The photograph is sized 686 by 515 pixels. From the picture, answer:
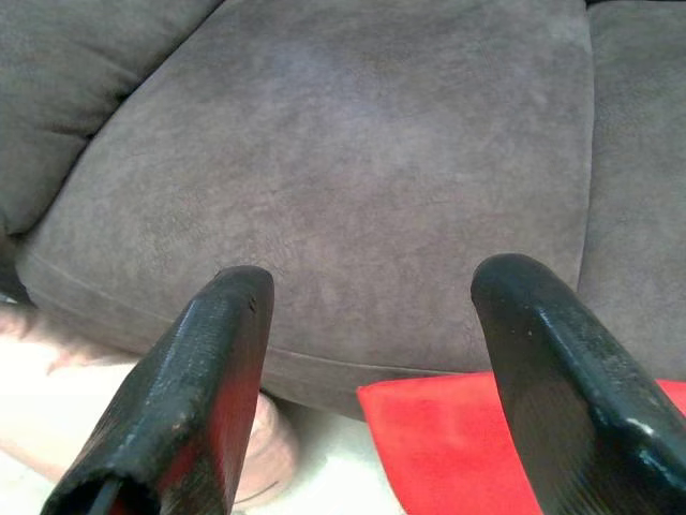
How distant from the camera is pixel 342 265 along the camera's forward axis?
0.338 metres

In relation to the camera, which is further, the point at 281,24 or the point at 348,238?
the point at 281,24

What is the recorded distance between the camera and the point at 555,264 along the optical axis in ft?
1.091

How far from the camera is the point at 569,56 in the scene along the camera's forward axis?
44.6cm

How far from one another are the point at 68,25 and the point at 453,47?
0.380m

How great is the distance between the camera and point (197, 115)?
418 millimetres

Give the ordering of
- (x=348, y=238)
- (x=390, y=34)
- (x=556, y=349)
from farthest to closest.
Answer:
(x=390, y=34)
(x=348, y=238)
(x=556, y=349)

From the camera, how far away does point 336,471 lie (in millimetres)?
658

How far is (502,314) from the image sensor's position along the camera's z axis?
8.7cm

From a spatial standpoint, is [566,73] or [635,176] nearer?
[635,176]

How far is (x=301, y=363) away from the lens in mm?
362

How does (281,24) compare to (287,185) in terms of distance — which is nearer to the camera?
(287,185)

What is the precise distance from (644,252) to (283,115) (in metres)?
0.320

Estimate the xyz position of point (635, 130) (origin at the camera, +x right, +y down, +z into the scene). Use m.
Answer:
(0.253, -0.112, 0.383)

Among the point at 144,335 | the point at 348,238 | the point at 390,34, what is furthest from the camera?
the point at 390,34

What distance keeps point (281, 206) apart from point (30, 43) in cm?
28.1

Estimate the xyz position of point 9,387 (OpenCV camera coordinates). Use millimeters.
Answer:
(-353, 135, 452)

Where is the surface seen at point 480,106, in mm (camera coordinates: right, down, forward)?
(120, -136, 394)

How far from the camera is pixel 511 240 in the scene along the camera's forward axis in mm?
335

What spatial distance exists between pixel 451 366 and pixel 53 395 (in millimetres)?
400

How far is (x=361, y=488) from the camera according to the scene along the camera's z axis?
64.4cm

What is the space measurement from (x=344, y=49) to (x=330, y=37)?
0.033 metres

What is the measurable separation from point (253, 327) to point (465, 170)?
0.311 m
